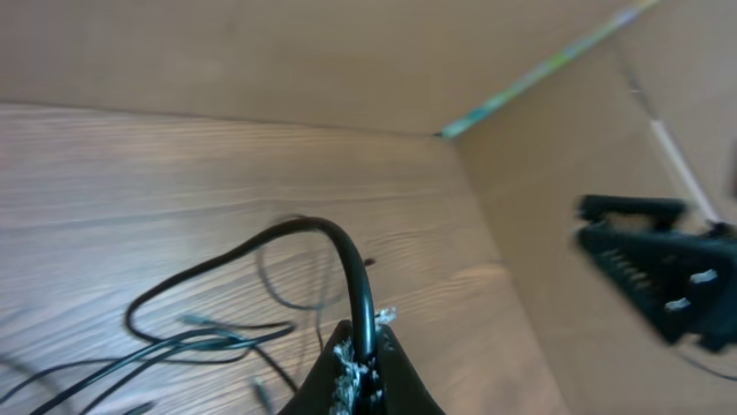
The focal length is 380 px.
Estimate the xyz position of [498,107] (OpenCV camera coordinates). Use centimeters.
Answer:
(34.4, -26.9, 100.2)

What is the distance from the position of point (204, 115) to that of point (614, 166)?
834mm

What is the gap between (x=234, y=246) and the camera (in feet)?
1.83

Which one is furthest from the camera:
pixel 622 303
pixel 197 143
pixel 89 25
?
pixel 622 303

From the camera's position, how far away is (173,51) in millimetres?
474

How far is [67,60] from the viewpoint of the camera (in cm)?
43.3

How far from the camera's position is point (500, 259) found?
1007 mm

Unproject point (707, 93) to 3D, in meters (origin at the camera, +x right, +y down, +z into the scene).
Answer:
(0.633, -0.214, 0.695)

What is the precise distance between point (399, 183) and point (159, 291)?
542 mm

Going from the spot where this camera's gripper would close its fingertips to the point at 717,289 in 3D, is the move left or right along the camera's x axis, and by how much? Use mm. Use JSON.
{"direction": "right", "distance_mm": 192}

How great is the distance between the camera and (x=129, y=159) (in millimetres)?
515

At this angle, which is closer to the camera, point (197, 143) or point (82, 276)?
point (82, 276)

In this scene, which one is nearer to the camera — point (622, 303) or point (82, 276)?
point (82, 276)

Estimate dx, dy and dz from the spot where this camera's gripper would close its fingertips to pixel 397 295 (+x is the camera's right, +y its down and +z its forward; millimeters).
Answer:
(55, 135, 628)

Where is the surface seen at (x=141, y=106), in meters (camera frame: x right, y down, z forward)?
(-0.334, -0.148, 0.543)

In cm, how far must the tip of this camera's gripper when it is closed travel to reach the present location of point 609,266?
20.5

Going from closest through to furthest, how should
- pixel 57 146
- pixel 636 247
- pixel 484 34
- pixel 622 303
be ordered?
pixel 636 247 < pixel 57 146 < pixel 484 34 < pixel 622 303

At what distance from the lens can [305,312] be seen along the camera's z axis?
0.59m

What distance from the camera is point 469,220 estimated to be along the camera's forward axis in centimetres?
99.1

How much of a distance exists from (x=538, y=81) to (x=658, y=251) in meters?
0.81

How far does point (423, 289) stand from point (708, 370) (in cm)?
58.0

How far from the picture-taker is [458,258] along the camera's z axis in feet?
2.93

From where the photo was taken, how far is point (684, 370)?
0.76m

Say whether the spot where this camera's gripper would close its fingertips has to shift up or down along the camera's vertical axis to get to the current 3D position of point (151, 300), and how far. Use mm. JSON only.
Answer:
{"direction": "down", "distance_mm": 81}

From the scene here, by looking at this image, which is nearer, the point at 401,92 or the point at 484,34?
the point at 484,34

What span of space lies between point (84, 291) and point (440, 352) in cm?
58.9

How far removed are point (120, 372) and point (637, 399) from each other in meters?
0.99
